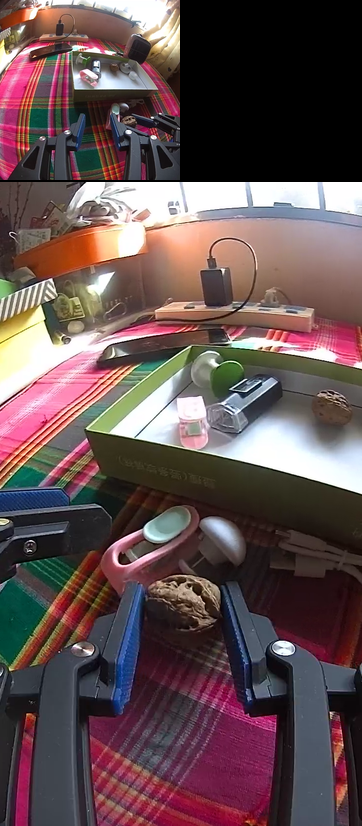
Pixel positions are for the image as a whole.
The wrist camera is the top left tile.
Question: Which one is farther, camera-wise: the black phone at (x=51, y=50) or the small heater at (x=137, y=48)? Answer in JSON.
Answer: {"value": "small heater"}

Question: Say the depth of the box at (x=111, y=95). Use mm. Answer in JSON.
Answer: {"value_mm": 161}

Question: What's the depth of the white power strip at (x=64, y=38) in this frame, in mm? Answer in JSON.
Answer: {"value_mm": 350}

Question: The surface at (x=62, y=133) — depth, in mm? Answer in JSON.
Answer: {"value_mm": 75}

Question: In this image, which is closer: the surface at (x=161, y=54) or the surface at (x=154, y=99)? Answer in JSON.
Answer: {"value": "surface at (x=154, y=99)"}

